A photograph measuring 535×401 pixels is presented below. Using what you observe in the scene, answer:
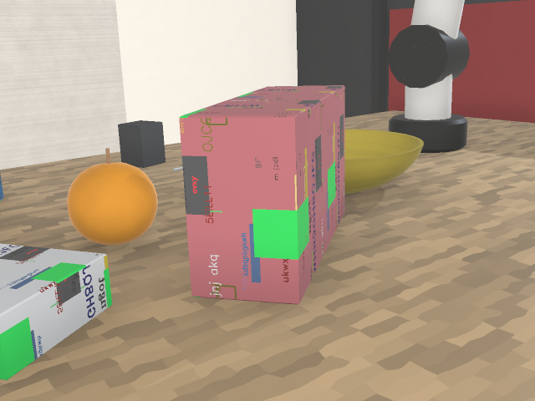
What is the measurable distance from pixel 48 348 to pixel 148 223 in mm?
147

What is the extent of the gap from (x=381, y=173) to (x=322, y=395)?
0.285m

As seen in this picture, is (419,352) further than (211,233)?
No

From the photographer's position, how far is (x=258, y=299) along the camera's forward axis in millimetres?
325

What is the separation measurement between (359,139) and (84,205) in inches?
12.46

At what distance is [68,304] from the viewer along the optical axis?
29.4 cm

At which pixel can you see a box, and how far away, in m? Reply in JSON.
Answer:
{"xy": [263, 190], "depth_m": 0.309}

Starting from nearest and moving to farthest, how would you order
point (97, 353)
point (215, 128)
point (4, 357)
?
point (4, 357)
point (97, 353)
point (215, 128)

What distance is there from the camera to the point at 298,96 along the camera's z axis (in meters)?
0.387

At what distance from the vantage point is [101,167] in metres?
0.411

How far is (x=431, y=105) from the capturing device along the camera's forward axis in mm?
705

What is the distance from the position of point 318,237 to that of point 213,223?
0.247 ft

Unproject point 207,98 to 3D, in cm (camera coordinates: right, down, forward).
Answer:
(-38.3, -65.1, 400.3)

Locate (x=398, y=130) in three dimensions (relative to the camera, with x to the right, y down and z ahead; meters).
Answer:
(0.150, -0.080, 0.715)

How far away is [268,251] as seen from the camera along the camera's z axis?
1.040 feet

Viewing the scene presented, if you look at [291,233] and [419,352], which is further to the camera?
[291,233]

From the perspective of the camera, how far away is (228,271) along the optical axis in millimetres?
326

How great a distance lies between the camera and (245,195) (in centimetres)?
31.2
